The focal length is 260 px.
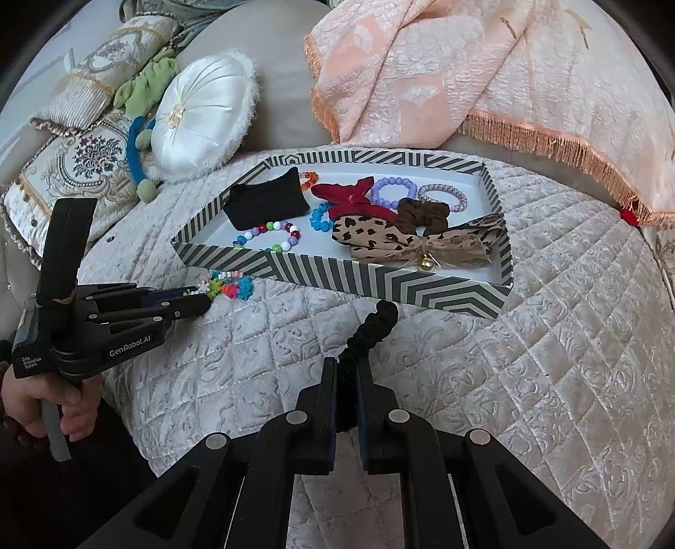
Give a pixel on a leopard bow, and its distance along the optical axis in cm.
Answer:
(405, 241), 19.7 cm

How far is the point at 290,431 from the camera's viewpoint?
0.07 metres

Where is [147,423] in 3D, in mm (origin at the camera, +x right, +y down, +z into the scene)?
(-155, 99, 150)

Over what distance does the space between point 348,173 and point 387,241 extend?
0.20 m

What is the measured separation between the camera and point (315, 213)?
0.27 metres

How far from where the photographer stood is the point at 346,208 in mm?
213

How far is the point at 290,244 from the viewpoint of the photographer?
24.7 centimetres

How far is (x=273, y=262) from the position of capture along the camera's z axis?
0.20 meters

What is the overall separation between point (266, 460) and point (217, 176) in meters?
0.58

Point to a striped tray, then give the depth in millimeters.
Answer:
(380,283), 176 millimeters

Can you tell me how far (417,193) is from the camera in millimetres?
280

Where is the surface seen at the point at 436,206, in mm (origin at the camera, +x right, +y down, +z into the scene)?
(89, -86, 217)

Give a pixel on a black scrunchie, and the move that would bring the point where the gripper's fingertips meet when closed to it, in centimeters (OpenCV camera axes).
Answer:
(371,330), offset (1.6, -2.1, 0.6)

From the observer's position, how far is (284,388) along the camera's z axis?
0.508 ft

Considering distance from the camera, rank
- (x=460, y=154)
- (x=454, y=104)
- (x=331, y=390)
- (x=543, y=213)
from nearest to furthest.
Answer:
1. (x=331, y=390)
2. (x=543, y=213)
3. (x=454, y=104)
4. (x=460, y=154)

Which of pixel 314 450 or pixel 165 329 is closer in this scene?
pixel 314 450

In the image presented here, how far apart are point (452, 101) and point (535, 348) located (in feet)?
1.29

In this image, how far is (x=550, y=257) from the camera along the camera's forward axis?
19.4cm

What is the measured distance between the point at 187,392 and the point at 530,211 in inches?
15.74

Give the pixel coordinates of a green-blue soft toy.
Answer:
[139,127]
